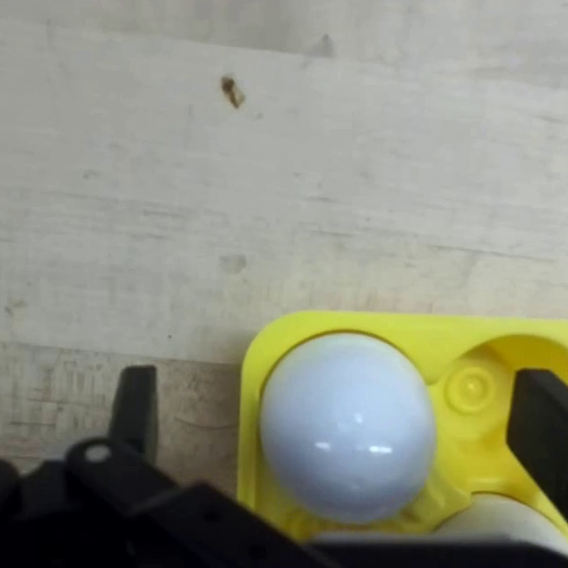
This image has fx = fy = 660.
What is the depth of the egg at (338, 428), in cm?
15.9
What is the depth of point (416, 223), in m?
0.196
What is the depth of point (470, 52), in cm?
18.7
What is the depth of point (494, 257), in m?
0.199
